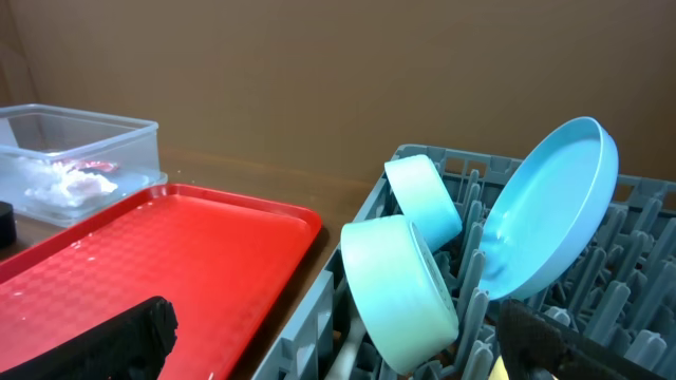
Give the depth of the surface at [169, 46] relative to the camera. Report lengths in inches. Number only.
26.6
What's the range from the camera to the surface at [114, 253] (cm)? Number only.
41.1
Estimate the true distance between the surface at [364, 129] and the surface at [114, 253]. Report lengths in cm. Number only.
42.0
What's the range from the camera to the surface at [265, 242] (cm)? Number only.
45.1
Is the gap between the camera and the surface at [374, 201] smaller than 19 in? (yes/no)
Yes
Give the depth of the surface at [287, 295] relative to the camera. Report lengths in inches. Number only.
14.5
